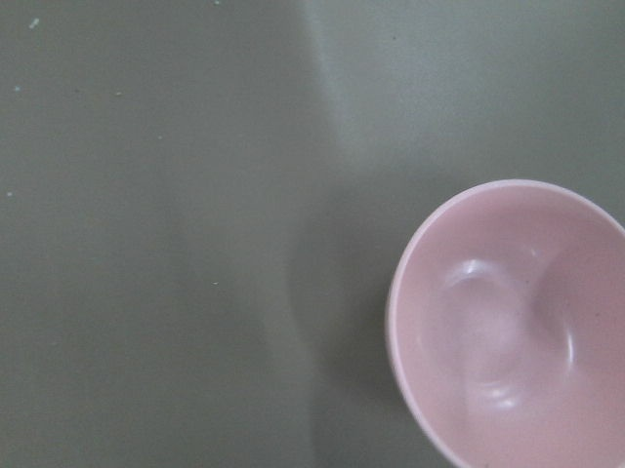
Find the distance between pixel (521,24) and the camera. 308 millimeters
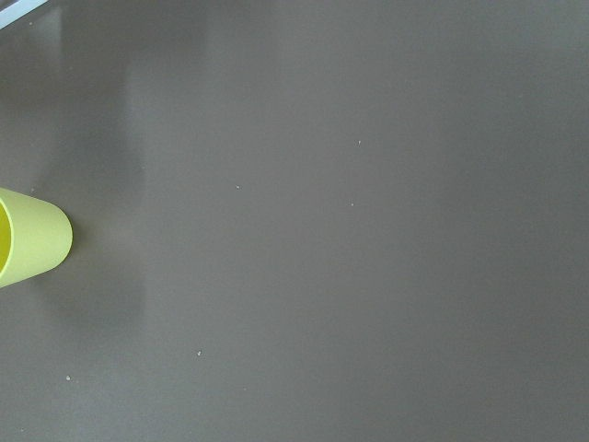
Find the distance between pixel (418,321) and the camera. 329 millimeters
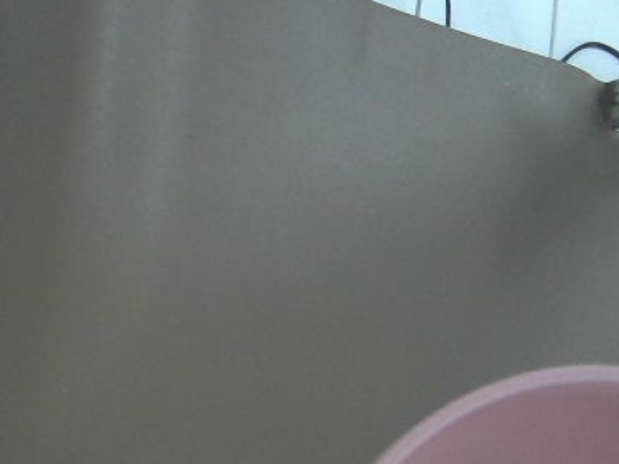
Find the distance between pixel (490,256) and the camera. 449 millimeters
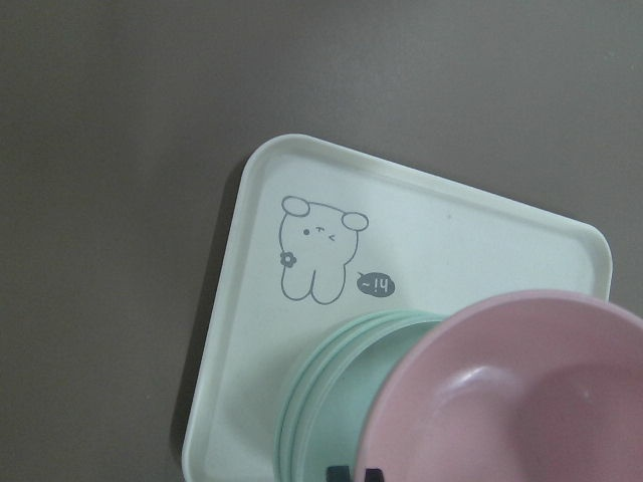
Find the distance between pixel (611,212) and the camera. 395 millimeters
